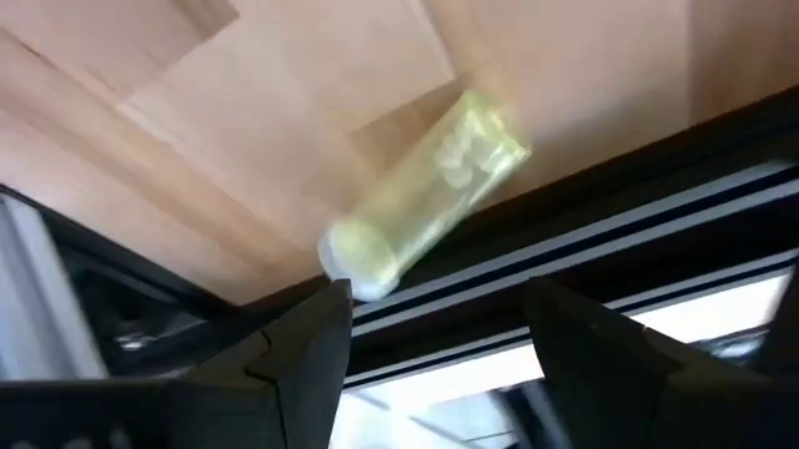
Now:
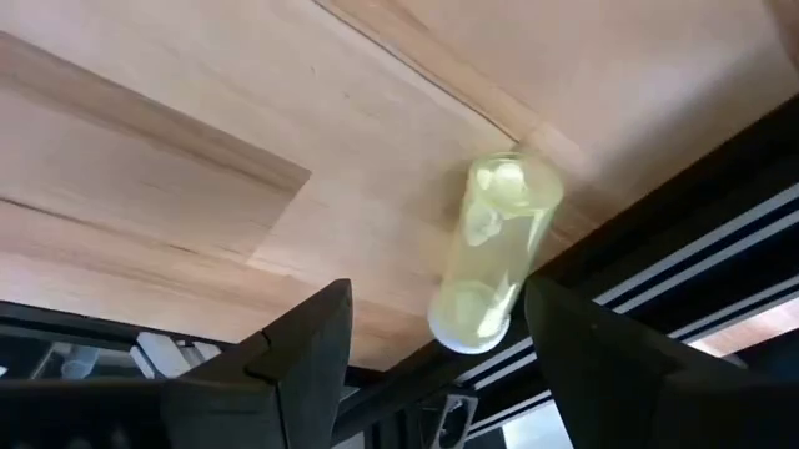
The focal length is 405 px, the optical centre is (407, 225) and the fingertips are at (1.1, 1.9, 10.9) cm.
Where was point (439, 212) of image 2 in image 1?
[359, 126]
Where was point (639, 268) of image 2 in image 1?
[531, 243]
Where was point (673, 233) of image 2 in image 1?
[562, 220]
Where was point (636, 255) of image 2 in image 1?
[529, 231]
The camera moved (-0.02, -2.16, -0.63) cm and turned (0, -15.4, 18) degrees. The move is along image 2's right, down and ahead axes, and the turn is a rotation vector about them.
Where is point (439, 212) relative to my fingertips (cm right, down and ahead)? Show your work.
Same point in image 1: (359, 126)
Lens distortion: small
With the camera's turn undone = (359, 126) rotated by (0, 15.4, -18) degrees = (438, 129)
Parallax in y = 129 - 212 = -83 px
Pixels from centre = 129 - 225 = -96 px
Depth = (focal length * move down - pixels from centre * move ahead) / parallax = (405 * (-2.16) - (-96) * (-0.63)) / (-83) = (-874.8 - 60.48) / (-83) = -935.28 / (-83) = 11.3 cm
Right of the camera = (x - centre x) * depth / focal length = (439 - 407) * 11.3 / 405 = 0.9 cm
Down from the camera = (y - centre y) * depth / focal length = (212 - 225) * 11.3 / 405 = -0.4 cm
Offset = (right, down, depth) - fingertips = (0.9, -0.4, 11.3) - (1.1, 1.9, 10.9) = (-0.2, -2.3, 0.4) cm
Between the fingers? no
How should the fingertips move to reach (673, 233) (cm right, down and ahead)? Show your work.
Same point in image 1: (562, 220)
Lens distortion: small
With the camera's turn undone = (562, 220) rotated by (0, 15.4, -18) degrees = (692, 145)
Parallax in y = 145 - 233 = -88 px
Pixels from centre = 145 - 225 = -80 px
Depth = (focal length * move down - pixels from centre * move ahead) / parallax = (405 * (-2.16) - (-80) * (-0.63)) / (-88) = (-874.8 - 50.4) / (-88) = -925.2 / (-88) = 10.5 cm
Right of the camera = (x - centre x) * depth / focal length = (673 - 407) * 10.5 / 405 = 6.9 cm
Down from the camera = (y - centre y) * depth / focal length = (233 - 225) * 10.5 / 405 = 0.2 cm
Offset = (right, down, depth) - fingertips = (6.9, 0.2, 10.5) - (1.1, 1.9, 10.9) = (5.8, -1.7, -0.4) cm
Between the fingers? no
